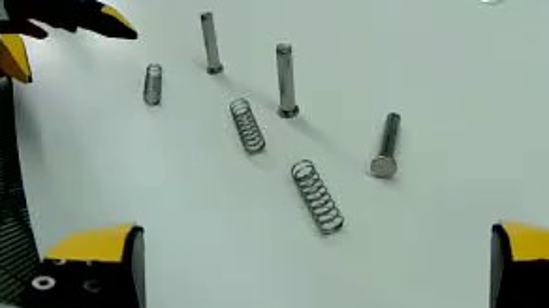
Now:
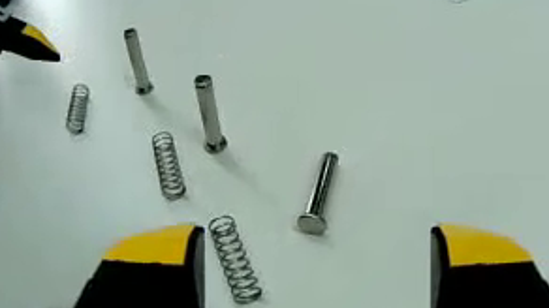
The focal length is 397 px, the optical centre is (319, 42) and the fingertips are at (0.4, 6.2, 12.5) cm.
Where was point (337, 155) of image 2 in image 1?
[399, 116]
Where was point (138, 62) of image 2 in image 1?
[212, 43]
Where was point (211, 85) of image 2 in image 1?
[289, 56]
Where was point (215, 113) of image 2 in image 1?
[290, 84]
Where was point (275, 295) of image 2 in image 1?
[353, 229]
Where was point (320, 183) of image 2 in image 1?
[388, 133]
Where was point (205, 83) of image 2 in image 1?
[285, 51]
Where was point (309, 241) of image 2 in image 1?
[380, 184]
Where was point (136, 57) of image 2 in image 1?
[210, 38]
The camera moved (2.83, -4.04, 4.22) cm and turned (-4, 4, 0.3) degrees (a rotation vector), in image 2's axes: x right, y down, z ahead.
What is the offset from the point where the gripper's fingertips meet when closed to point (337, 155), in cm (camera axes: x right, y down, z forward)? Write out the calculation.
Match in image 1: (399, 116)
Lens distortion: small
Without the rotation = (399, 116) rotated by (4, -4, -0.3) degrees = (370, 87)
Parallax in y = 87 - 155 = -68 px
Pixels from centre = 87 - 42 = 45 px
Depth = (focal length * move down - pixels from centre * move ahead) / parallax = (397 * (-4.04) - 45 * 4.22) / (-68) = (-1603.88 - 189.9) / (-68) = -1793.78 / (-68) = 26.4 cm
Right of the camera ≈ 1.2 cm
Down from the camera ≈ 7.7 cm
From the fingertips = (right, down, depth) - fingertips = (1.2, 7.7, 26.4) - (0.4, 6.2, 12.5) = (0.8, 1.5, 13.9) cm
Is that point where the fingertips would close? no
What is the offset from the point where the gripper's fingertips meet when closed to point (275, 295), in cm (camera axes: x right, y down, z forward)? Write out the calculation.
Match in image 1: (353, 229)
Lens distortion: too large to triangulate
Estimated depth ≈ 17.5 cm
Right of the camera ≈ -2.3 cm
Down from the camera ≈ 13.2 cm
From the fingertips = (right, down, depth) - fingertips = (-2.3, 13.2, 17.5) - (0.4, 6.2, 12.5) = (-2.7, 7.0, 5.0) cm
Is that point where the fingertips would close? no
